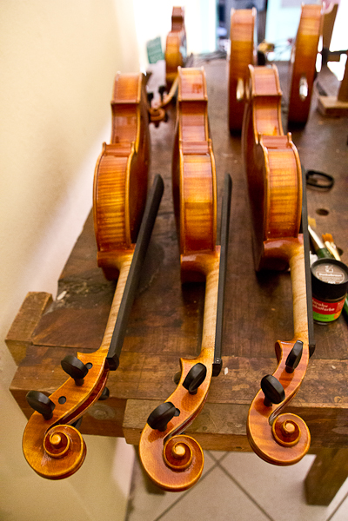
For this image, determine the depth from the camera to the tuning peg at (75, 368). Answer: 43.9 centimeters
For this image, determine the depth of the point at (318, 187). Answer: 78.0 centimeters
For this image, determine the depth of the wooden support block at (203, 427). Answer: 51.5 centimeters
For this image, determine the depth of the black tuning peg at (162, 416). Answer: 40.4 centimeters
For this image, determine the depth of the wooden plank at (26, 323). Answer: 60.5 centimeters
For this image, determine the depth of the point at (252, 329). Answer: 58.1 centimeters
